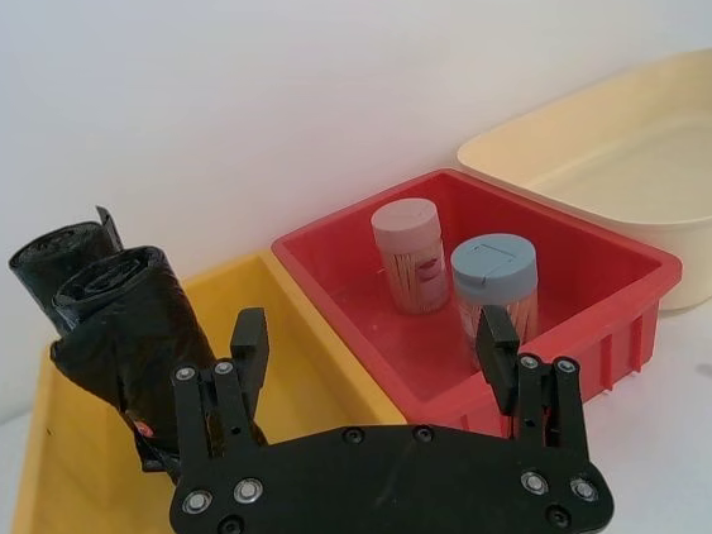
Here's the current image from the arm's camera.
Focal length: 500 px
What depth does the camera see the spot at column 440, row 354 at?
About 37.3 centimeters.
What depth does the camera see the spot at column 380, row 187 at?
About 50.7 centimeters.
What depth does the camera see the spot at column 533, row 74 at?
About 54.1 centimeters.
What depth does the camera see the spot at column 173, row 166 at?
About 41.0 centimeters.
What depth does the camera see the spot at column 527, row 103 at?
About 55.4 centimeters.
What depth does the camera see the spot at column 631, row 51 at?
About 59.8 centimeters.
